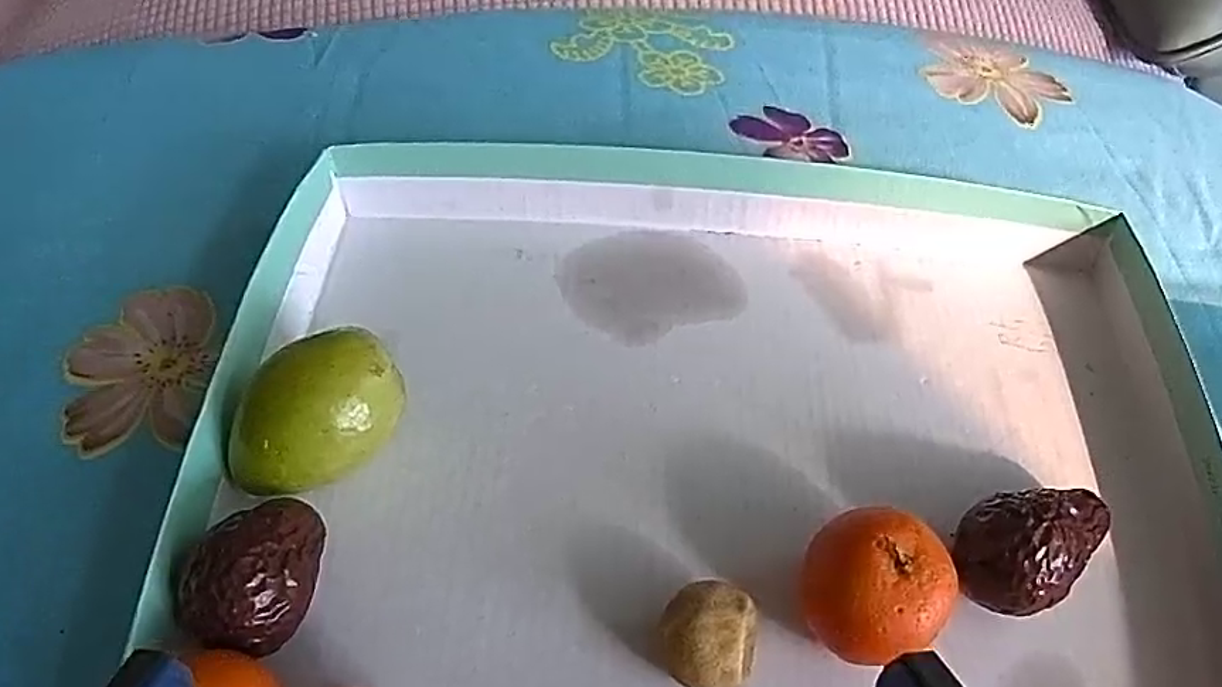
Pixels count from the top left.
In actual dimensions, is the green fruit seen at (323,400) or the small brown fruit seen at (710,631) shorter in length? Answer: the small brown fruit
To reach the green fruit seen at (323,400), which way would the small brown fruit seen at (710,631) need to slide across the image, right or left? Answer: left
Compared to the green fruit seen at (323,400), does the white tray seen at (661,361) lie to the left or the right in this wrist-camera image? Answer: right
Assuming the white tray seen at (661,361) stays put, should the small brown fruit seen at (710,631) be carried down or up in the picture to reach it? Answer: up
